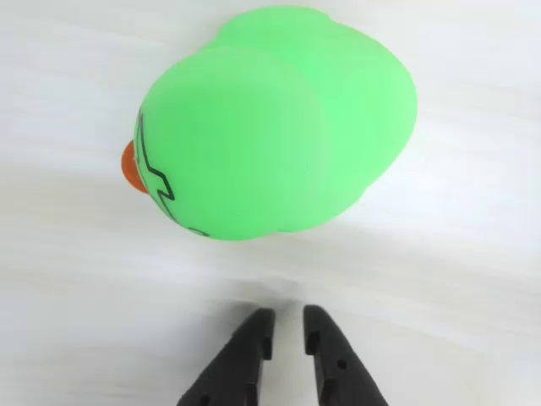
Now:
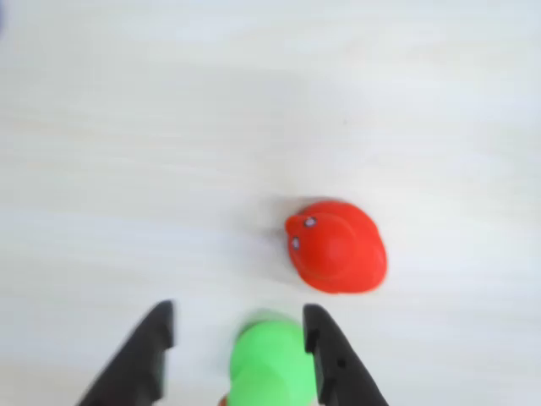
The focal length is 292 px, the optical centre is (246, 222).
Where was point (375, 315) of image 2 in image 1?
[437, 49]
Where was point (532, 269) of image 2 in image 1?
out of view
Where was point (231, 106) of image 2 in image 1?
out of view
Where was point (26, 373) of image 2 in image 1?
out of view
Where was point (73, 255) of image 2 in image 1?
out of view
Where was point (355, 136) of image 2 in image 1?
out of view
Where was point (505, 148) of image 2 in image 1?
out of view
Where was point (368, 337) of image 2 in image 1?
[421, 82]
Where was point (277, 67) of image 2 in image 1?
out of view
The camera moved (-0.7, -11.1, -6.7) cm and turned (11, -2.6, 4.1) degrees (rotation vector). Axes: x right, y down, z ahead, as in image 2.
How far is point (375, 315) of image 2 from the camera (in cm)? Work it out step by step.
In image 1: (437, 49)
Lens distortion: small
With the camera's turn undone = (437, 49) rotated by (-11, 2.6, -4.1) degrees = (427, 102)
Shift in y = 102 - 315 = -213 px
Pixels from centre = 102 - 222 = -120 px
Depth = (focal length * move down - pixels from centre * move ahead) / shift = (292 * (-11.1) - (-120) * (-6.7)) / (-213) = (-3241.2 - 804) / (-213) = -4045.2 / (-213) = 19.0 cm
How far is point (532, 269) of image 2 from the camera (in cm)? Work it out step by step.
In image 1: out of view, so can't triangulate
Depth: about 19.0 cm
